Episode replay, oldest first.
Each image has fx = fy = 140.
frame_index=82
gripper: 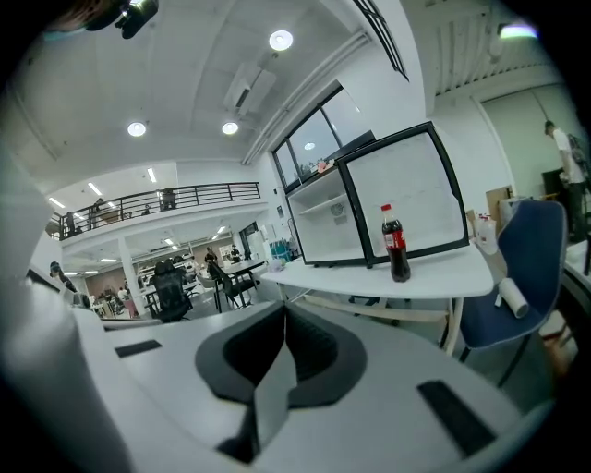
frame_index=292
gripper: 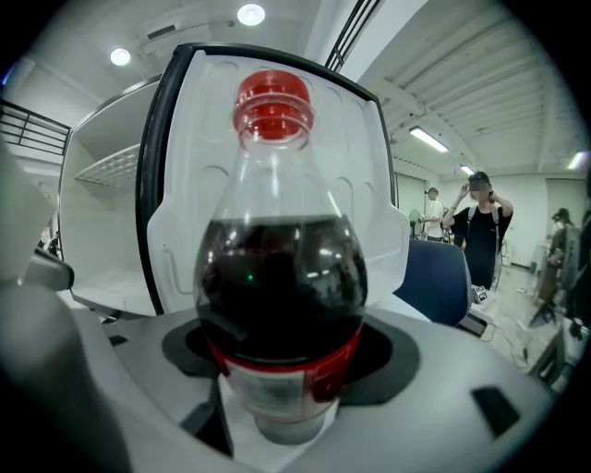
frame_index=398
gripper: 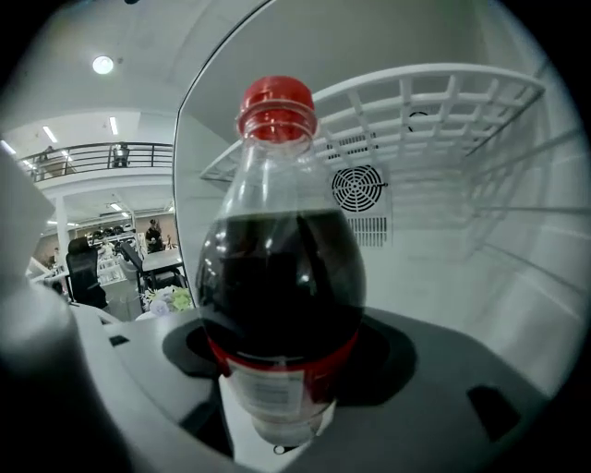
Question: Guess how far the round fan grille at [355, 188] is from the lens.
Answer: 0.20 m

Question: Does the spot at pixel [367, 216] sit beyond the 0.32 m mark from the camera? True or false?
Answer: false

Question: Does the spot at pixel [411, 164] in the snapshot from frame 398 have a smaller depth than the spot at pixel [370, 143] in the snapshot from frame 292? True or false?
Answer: true

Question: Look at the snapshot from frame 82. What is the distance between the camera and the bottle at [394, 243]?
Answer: 0.35 m

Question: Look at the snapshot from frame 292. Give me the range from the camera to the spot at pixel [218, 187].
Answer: 0.14 m

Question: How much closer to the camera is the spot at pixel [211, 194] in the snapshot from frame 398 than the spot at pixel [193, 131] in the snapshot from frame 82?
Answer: 3.35 m

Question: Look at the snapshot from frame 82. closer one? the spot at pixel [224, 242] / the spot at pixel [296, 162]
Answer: the spot at pixel [296, 162]

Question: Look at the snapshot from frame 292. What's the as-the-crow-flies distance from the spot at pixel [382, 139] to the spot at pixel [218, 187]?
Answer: 0.30 m

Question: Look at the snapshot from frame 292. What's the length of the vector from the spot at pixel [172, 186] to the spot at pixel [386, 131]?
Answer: 0.38 m

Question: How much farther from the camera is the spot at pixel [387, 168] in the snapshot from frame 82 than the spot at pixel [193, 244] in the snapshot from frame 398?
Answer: 0.25 m

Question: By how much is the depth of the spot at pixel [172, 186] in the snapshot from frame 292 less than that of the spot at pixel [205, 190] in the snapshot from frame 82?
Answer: 4.27 m

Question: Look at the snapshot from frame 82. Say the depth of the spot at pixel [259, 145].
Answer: 4.70 m

